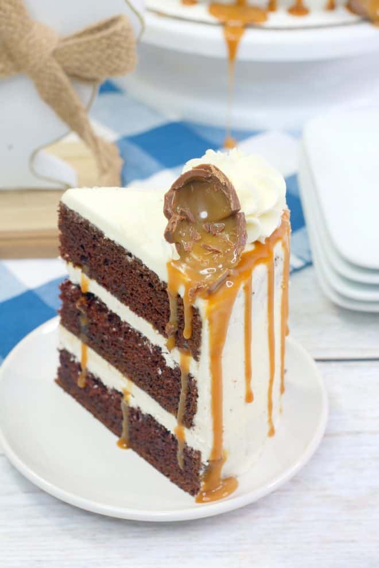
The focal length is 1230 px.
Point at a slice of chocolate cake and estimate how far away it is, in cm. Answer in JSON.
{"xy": [180, 316], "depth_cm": 50.3}
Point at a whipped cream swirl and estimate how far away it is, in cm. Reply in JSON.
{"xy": [251, 188], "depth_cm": 50.2}
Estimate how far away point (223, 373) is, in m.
0.510
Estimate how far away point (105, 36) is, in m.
0.639
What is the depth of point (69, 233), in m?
0.555
